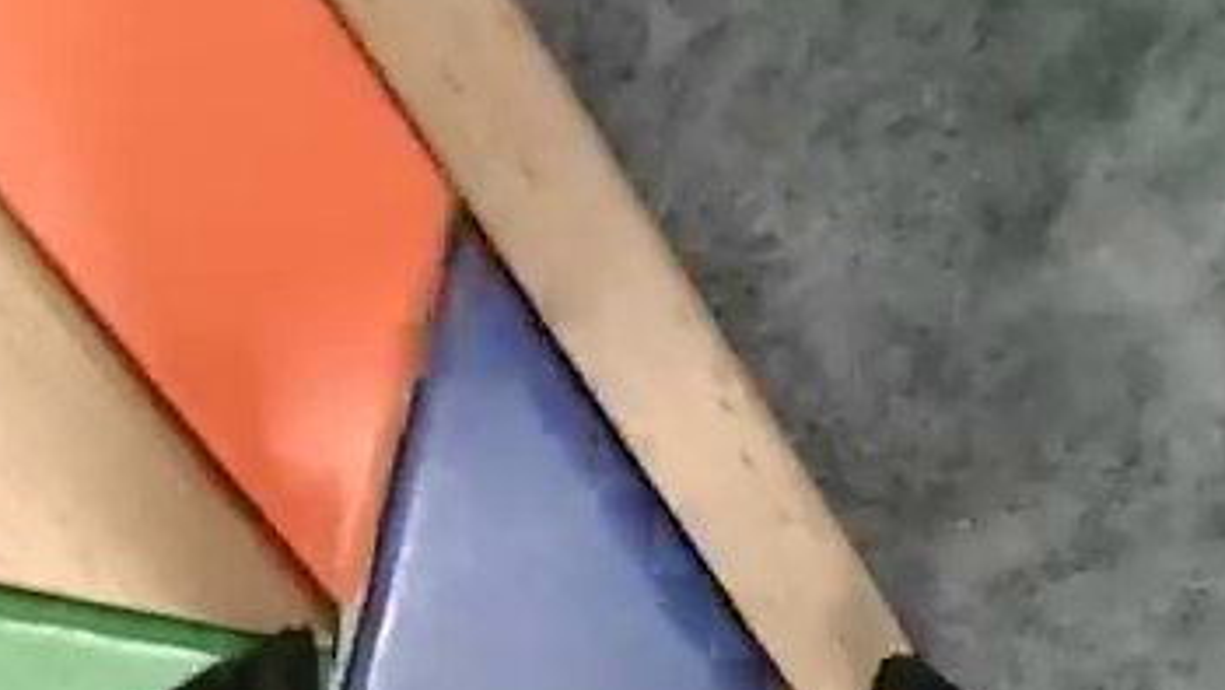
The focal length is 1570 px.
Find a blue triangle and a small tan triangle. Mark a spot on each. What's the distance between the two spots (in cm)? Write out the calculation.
Blue triangle: pixel (551, 653), depth: about 12.4 cm
Small tan triangle: pixel (54, 478), depth: about 11.5 cm
Difference across the image: about 3.9 cm
Depth difference = 12.4 - 11.5 = 0.9 cm
Straight-line distance = sqrt(difference across the image^2 + depth difference^2) = sqrt(3.9^2 + 0.9^2) = 4.0 cm
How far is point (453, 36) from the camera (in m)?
0.101
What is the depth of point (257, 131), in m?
0.104
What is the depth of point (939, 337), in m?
0.122
